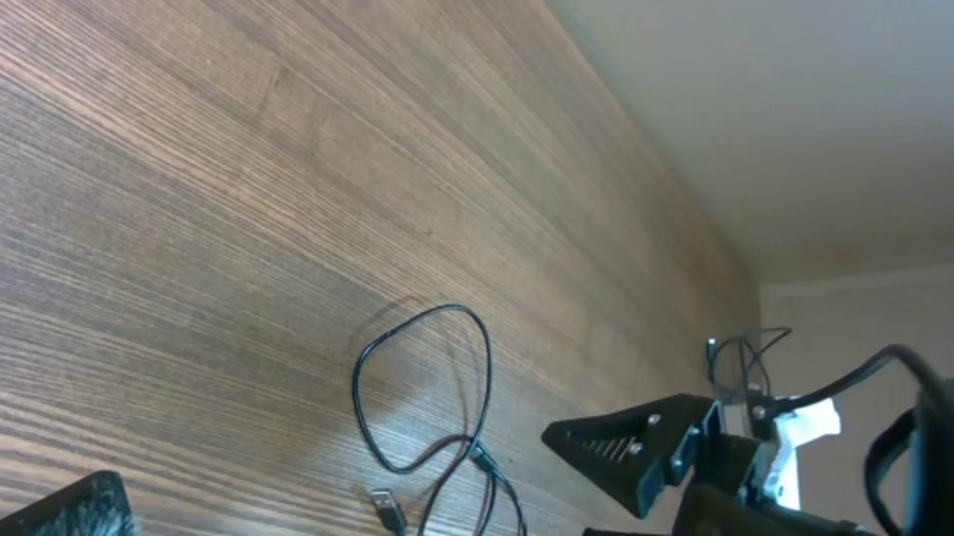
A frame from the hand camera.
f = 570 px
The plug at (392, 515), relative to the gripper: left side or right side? left
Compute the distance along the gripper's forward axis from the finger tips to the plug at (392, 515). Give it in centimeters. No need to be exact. 19cm
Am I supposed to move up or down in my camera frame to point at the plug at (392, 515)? down
